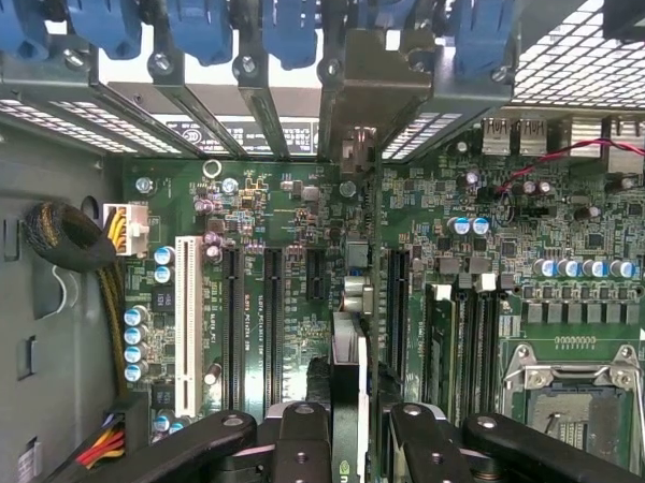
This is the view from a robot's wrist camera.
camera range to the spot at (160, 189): 20.9cm
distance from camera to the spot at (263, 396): 21.2cm
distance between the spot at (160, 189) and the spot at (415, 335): 14.7cm
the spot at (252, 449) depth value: 9.3cm
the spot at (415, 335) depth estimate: 21.4cm
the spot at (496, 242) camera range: 21.4cm
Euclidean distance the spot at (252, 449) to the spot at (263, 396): 12.5cm
